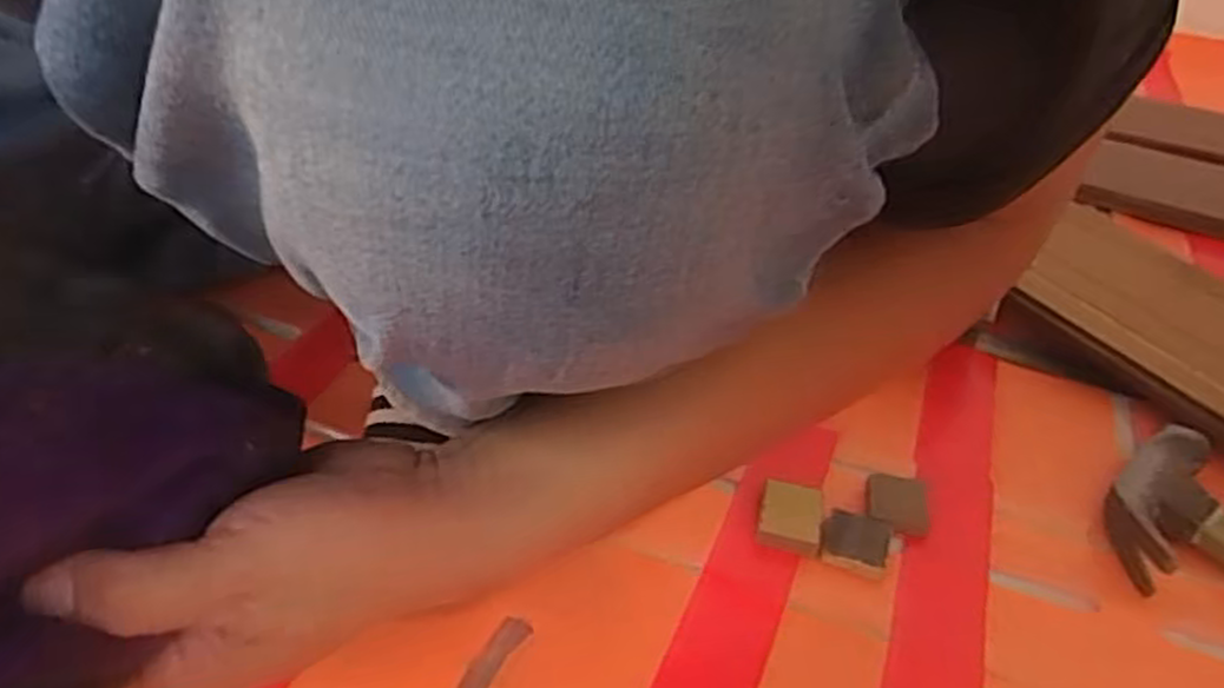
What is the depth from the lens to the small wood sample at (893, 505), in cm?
50.5
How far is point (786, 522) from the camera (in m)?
0.486
